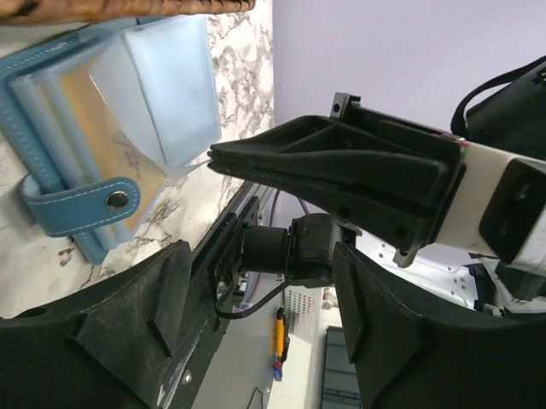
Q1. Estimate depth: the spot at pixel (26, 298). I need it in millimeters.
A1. About 144mm

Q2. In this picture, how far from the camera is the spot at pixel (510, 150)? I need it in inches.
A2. About 8.1in

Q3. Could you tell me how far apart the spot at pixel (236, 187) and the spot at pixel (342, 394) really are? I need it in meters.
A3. About 2.344m

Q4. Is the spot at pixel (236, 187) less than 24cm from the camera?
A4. No

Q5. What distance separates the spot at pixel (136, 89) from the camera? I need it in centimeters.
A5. About 18.7cm

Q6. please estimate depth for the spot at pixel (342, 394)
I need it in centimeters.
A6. About 230.6cm

